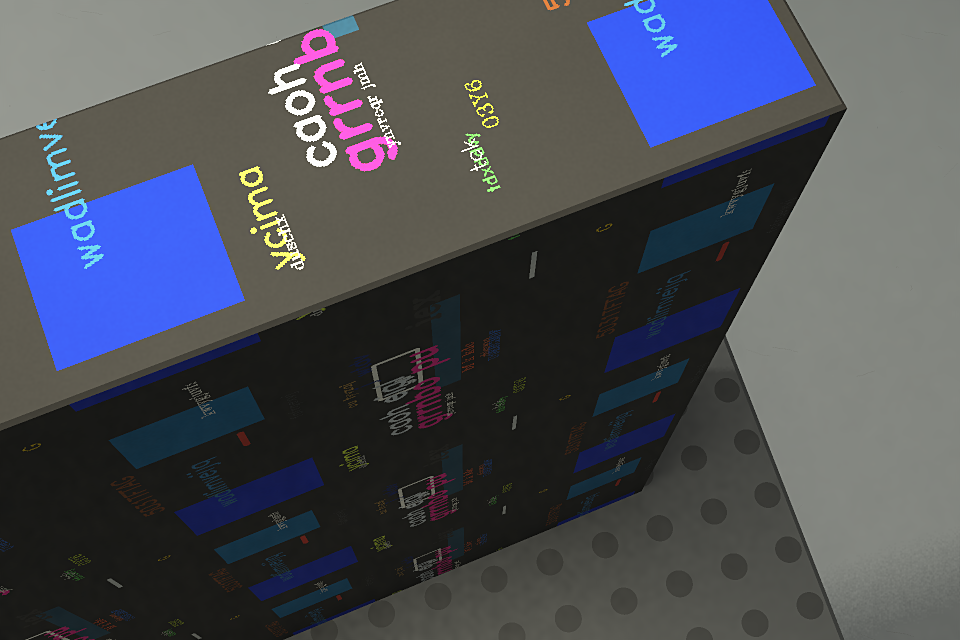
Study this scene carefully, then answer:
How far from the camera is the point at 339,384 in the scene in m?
0.256

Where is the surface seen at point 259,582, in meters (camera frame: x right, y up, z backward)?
(-0.062, -0.074, -0.385)

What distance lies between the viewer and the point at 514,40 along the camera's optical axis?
234 millimetres

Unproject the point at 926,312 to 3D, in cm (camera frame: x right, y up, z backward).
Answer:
(42.7, 0.7, -130.0)

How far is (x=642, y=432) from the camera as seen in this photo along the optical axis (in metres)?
0.409

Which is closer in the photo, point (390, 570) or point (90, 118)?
point (90, 118)

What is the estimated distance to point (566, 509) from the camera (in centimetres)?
47.7

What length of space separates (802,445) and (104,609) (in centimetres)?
99.5

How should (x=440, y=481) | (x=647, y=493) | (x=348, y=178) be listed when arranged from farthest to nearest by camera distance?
(x=647, y=493)
(x=440, y=481)
(x=348, y=178)

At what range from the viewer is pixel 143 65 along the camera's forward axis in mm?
1385

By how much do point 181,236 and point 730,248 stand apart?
114 mm

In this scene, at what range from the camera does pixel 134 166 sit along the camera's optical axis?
0.740 ft

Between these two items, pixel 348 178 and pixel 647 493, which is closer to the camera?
pixel 348 178

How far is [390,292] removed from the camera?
0.224m

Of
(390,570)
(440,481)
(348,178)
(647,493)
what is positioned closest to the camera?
(348,178)

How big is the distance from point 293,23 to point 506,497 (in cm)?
107.0

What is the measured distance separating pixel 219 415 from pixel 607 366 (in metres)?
0.110

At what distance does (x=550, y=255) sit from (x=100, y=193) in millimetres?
77

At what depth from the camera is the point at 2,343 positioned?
21.5 centimetres

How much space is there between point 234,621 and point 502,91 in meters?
0.245

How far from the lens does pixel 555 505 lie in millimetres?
462

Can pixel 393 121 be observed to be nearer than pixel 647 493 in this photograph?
Yes

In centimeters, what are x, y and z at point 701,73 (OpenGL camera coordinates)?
(3.8, 4.2, -23.2)
